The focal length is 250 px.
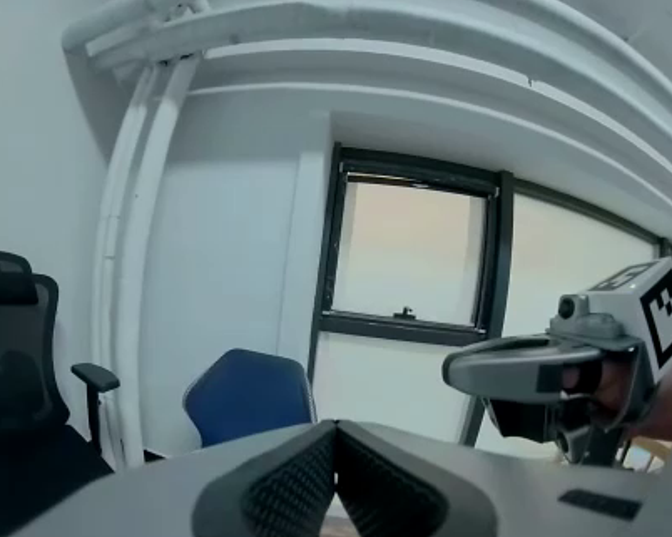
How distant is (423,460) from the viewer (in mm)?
62

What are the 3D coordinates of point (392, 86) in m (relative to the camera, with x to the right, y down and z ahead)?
(0.209, -0.684, 0.843)

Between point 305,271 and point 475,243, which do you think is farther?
point 475,243

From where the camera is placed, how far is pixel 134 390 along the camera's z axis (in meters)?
0.686

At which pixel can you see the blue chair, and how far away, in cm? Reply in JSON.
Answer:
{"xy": [249, 392], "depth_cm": 63.5}

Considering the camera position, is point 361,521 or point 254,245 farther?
point 254,245

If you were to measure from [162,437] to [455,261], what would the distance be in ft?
5.052

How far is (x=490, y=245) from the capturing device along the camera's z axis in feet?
3.293

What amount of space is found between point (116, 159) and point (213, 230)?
0.446 metres

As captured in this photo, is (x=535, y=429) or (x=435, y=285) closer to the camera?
(x=535, y=429)

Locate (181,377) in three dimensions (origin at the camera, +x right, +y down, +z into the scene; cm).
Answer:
(-62.1, 42.5, 85.3)

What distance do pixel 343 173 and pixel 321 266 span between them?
413mm

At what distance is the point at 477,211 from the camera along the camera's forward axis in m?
1.065

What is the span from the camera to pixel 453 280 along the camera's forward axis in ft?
3.476

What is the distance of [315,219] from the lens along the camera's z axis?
0.848 m

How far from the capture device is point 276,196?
2.832ft

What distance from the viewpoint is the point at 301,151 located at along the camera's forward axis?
0.863 meters

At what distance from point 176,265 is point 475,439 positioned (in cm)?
147.3
